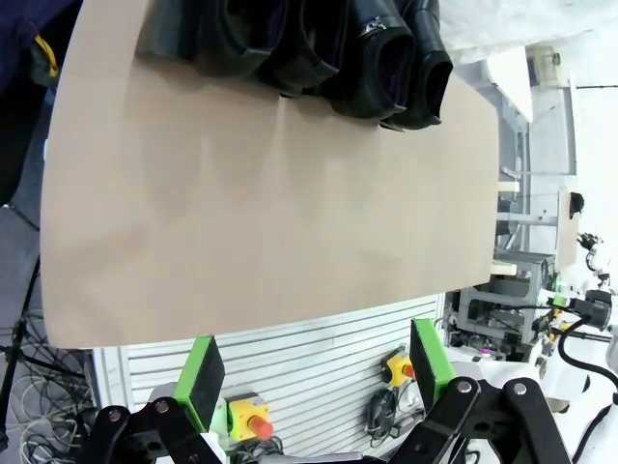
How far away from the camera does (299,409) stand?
2.545 ft

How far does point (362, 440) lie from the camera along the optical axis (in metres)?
0.950

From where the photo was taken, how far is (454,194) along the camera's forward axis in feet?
2.840

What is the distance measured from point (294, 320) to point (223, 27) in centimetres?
43.4

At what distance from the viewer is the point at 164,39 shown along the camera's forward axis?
31.5 centimetres

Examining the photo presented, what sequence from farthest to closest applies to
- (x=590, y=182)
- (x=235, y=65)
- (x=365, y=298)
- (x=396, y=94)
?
(x=590, y=182) > (x=365, y=298) > (x=396, y=94) > (x=235, y=65)

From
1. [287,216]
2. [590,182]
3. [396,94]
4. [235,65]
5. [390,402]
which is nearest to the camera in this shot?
[235,65]

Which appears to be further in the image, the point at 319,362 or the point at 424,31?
the point at 319,362

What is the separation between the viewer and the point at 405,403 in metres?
1.036

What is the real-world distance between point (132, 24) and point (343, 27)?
26.5cm

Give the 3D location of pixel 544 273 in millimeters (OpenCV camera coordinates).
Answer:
(1845, 272, 2359)

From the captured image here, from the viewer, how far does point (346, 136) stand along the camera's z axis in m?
0.595

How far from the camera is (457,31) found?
0.715m

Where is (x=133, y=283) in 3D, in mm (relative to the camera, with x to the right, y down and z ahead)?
(-219, 55, 390)

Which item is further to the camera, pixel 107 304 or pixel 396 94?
pixel 396 94

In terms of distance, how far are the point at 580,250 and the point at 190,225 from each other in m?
3.828

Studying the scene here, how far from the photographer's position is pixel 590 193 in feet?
10.559

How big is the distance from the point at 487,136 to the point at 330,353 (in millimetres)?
813

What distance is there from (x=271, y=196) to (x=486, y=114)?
85.0 cm

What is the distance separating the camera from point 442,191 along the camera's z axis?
0.824 metres

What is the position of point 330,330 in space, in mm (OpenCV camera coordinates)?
(44, 216, 813)

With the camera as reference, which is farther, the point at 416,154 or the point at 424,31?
the point at 416,154

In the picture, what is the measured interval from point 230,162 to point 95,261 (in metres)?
0.220
